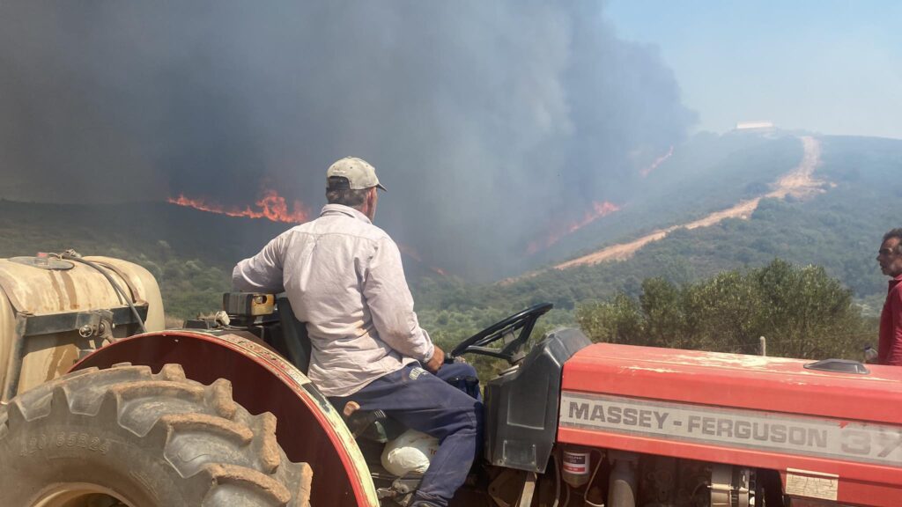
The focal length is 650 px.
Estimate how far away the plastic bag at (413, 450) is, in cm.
251.0
